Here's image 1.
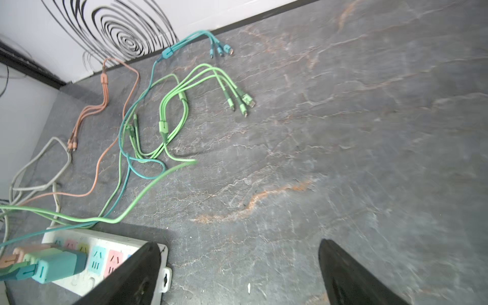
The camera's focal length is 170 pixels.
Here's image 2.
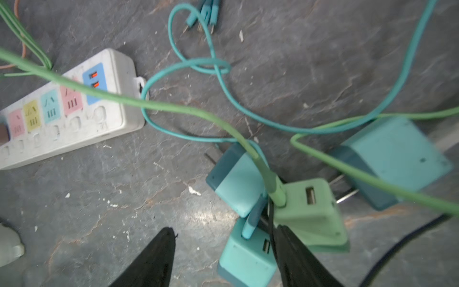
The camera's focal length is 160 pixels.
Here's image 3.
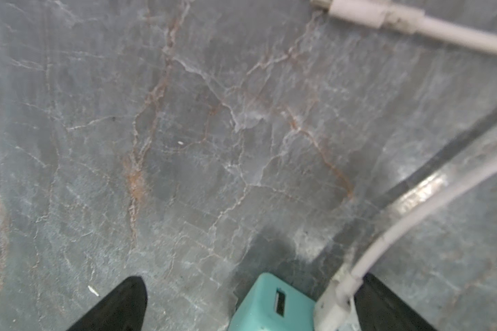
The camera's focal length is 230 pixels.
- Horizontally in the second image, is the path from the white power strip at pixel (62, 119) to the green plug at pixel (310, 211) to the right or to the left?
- right
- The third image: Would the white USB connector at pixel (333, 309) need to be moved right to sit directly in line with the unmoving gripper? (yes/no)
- no
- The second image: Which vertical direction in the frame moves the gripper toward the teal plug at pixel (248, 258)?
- down
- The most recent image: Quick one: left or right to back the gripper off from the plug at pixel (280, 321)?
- left
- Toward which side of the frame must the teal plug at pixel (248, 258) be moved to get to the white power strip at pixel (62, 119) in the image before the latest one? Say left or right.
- left
